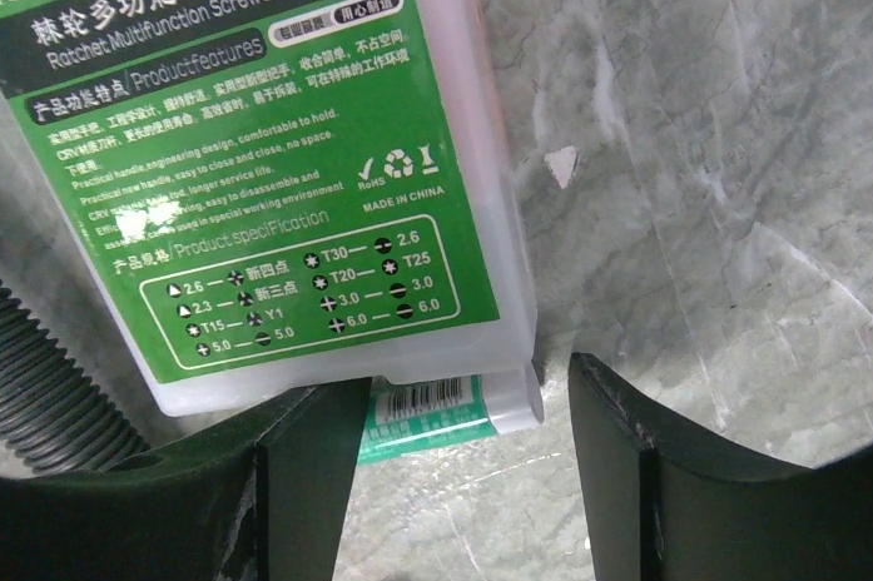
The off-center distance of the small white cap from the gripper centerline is 0.011 meters right.
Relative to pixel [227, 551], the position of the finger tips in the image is higher.
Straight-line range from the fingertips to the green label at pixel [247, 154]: 0.079 meters.
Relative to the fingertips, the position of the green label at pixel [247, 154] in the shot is higher.
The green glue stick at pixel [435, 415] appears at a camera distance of 0.140 meters.
